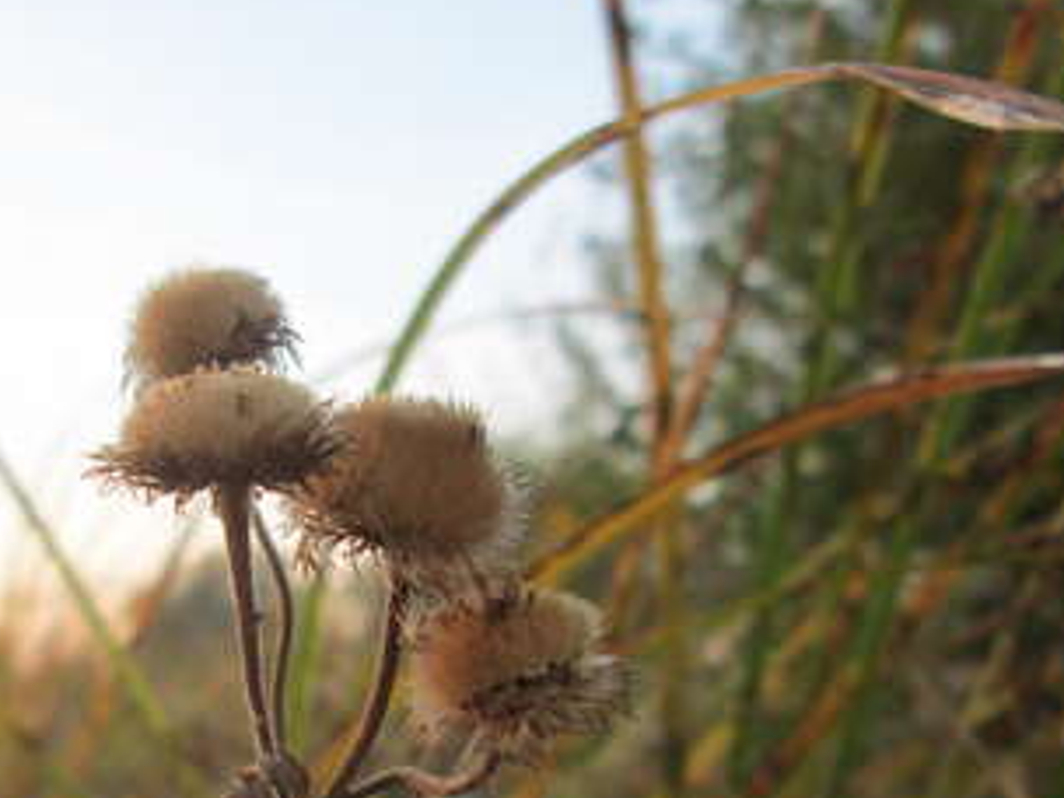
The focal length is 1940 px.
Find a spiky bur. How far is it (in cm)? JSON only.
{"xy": [218, 435], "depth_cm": 11.7}
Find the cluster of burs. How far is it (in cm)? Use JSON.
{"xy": [365, 509], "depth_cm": 12.0}
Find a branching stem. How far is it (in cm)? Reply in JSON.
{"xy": [281, 628], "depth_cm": 13.0}
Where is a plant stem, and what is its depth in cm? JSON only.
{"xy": [369, 708], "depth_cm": 12.0}
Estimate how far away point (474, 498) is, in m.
0.121
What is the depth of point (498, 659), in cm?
12.3
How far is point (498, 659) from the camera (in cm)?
12.3
